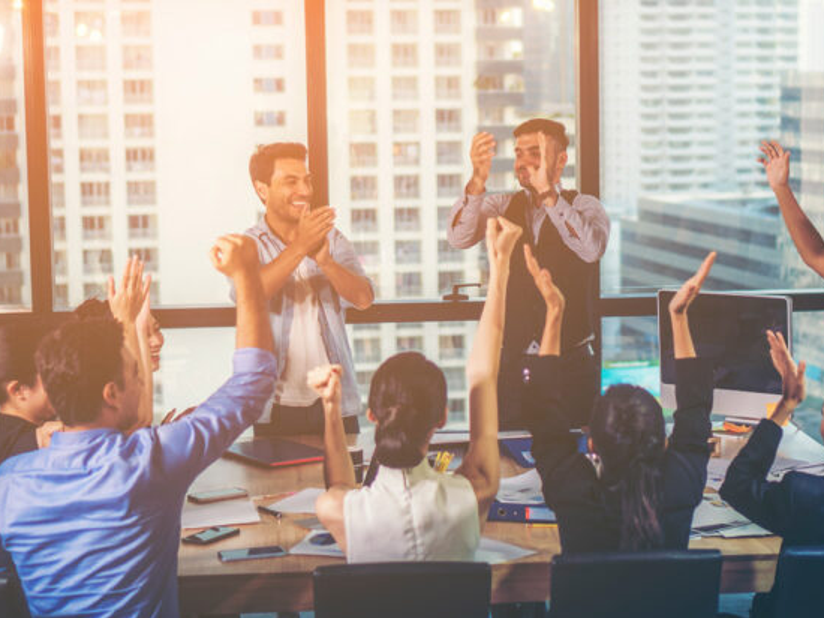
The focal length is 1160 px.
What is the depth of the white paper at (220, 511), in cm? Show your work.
Opposite edges: (181, 516), (258, 511)
Actual size ≈ 20.0 cm
Size in pixels = √((258 - 181)² + (516 - 511)²) = 77 px
Distance = focal length × actual size / size in pixels = 1160 × 20.0 / 77 = 301.3 cm
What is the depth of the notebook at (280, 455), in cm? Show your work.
Opposite edges: (225, 454), (323, 453)
Actual size ≈ 30.5 cm
Size in pixels = √((323 - 225)² + (454 - 453)²) = 98 px
Distance = focal length × actual size / size in pixels = 1160 × 30.5 / 98 = 361.0 cm
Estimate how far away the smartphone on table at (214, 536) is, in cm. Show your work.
Opposite edges: (183, 542), (237, 528)
Actual size ≈ 13.4 cm
Size in pixels = √((237 - 183)² + (542 - 528)²) = 56 px
Distance = focal length × actual size / size in pixels = 1160 × 13.4 / 56 = 277.6 cm
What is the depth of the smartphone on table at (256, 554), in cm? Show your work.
Opposite edges: (217, 557), (285, 550)
Actual size ≈ 15.7 cm
Size in pixels = √((285 - 217)² + (557 - 550)²) = 68 px
Distance = focal length × actual size / size in pixels = 1160 × 15.7 / 68 = 267.8 cm
